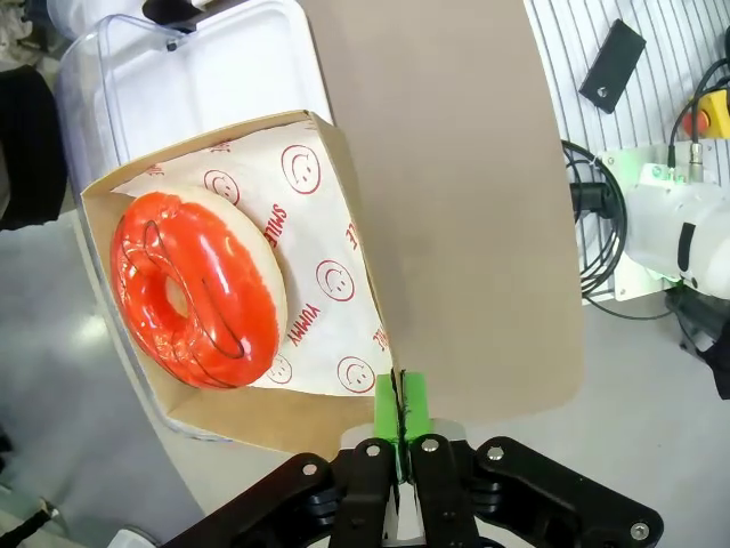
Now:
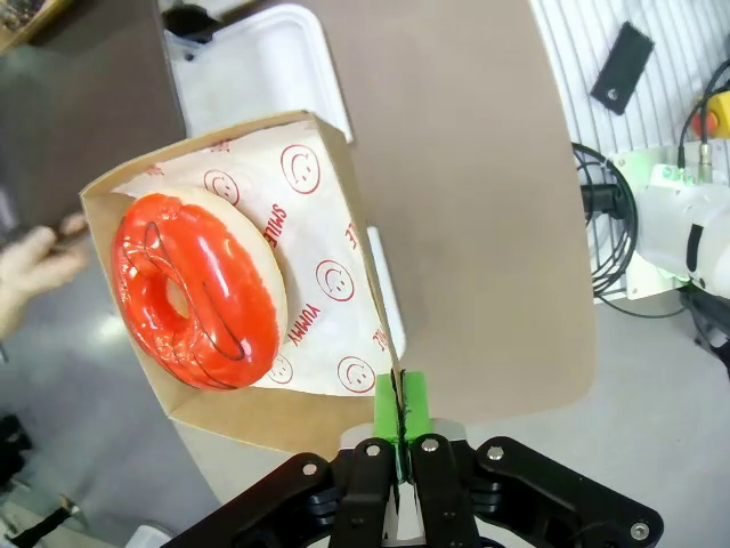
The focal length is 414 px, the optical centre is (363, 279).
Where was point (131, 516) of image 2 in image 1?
[111, 520]
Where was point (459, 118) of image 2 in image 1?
[446, 111]
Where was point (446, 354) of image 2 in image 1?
[431, 355]
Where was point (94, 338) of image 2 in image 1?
[74, 339]
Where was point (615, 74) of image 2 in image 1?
[605, 72]
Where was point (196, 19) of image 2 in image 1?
[179, 7]
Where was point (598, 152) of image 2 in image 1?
[586, 150]
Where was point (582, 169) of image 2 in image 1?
[571, 167]
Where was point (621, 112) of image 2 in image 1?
[610, 110]
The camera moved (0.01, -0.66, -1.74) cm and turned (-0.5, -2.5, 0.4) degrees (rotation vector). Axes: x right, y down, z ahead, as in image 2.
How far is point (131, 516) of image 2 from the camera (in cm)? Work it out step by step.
In image 1: (111, 520)
Lens distortion: too large to triangulate
Depth by eye: about 237.0 cm
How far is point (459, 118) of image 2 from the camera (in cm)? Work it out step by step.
In image 1: (446, 111)
Lens distortion: too large to triangulate
Depth by eye: about 43.1 cm
